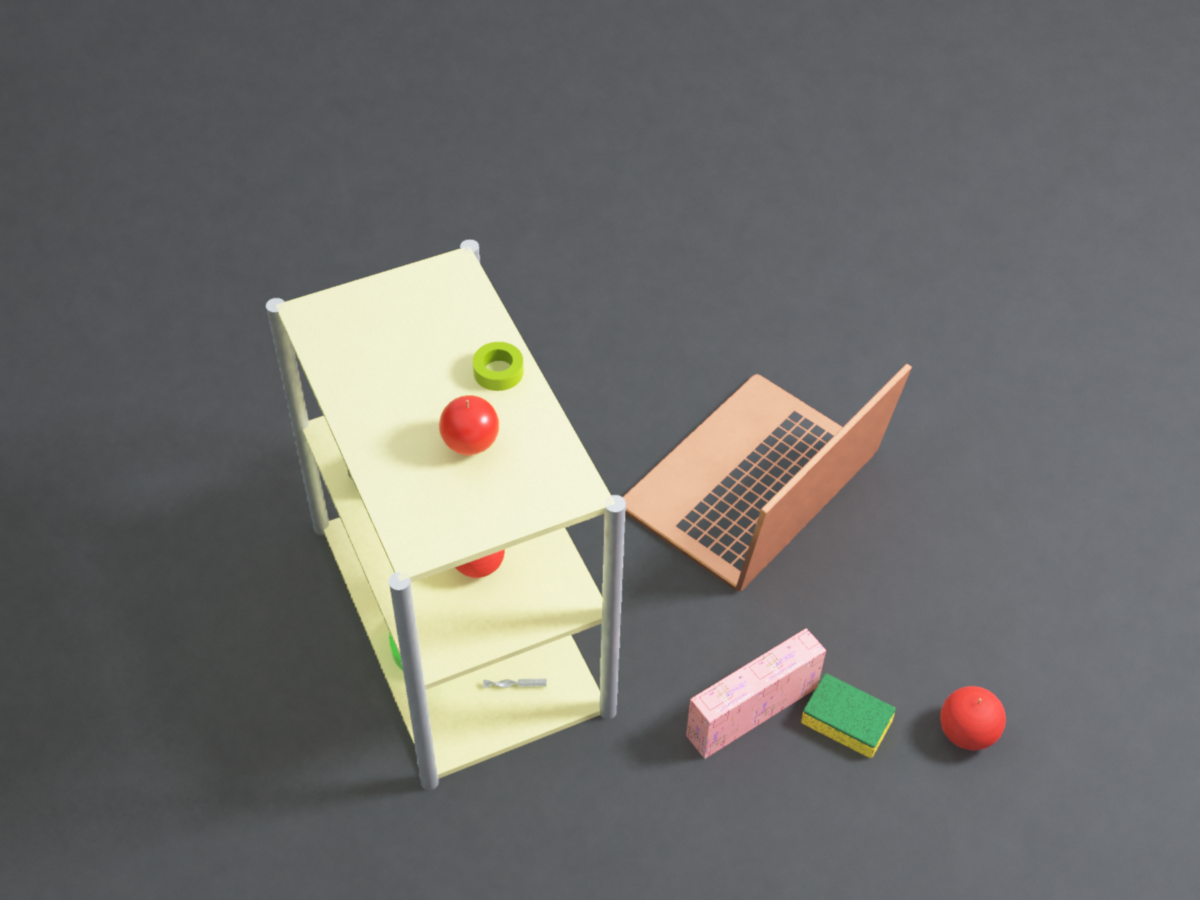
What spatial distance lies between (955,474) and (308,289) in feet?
3.21

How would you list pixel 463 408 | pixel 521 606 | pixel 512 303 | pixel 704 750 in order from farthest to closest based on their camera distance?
1. pixel 512 303
2. pixel 704 750
3. pixel 521 606
4. pixel 463 408

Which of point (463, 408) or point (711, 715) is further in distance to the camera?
point (711, 715)

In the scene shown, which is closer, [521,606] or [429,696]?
[521,606]

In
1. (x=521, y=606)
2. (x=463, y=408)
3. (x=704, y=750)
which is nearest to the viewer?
(x=463, y=408)

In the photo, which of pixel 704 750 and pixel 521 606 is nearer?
pixel 521 606

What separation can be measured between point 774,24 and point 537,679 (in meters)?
1.37

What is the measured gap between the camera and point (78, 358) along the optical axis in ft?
7.63

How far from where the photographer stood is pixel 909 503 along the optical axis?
2187mm

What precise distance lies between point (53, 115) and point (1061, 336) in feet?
5.36

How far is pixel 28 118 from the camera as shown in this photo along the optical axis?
2645 millimetres

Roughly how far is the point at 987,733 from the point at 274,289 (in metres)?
1.21

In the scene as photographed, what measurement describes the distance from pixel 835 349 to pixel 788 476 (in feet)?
0.84

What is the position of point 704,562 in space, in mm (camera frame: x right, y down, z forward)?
(136, 146, 2109)

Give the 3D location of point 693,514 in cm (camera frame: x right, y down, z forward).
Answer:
(12.4, 8.6, 215.5)

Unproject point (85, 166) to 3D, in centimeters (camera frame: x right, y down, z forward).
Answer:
(-81.5, -44.9, 257.6)

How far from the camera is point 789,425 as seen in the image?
88.64 inches

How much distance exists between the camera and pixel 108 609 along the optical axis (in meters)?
2.07

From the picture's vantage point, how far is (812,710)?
195.5 centimetres

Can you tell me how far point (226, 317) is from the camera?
2.38m

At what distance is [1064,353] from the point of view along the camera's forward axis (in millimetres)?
2359

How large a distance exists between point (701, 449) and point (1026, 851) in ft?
2.23

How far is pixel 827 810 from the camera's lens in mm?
1909
